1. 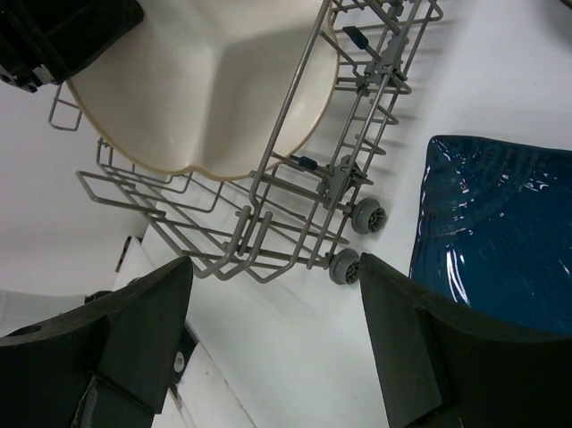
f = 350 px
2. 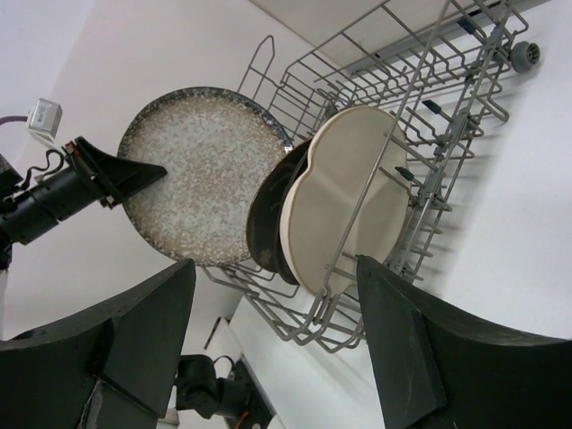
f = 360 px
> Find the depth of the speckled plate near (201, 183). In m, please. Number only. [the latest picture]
0.544
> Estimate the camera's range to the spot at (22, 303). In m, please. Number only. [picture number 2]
0.758
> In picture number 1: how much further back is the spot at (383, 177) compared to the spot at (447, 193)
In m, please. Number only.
0.081
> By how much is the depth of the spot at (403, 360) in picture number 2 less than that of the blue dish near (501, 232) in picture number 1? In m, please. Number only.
0.152
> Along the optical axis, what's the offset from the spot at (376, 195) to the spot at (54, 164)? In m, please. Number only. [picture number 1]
0.313
